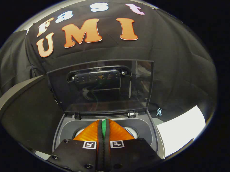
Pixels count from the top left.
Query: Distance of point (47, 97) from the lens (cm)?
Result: 23.0
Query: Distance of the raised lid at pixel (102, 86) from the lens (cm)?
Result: 26.0
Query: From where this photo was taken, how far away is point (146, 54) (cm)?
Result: 68.4
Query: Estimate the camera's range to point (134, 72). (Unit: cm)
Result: 25.6
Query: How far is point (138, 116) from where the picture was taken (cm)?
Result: 29.8
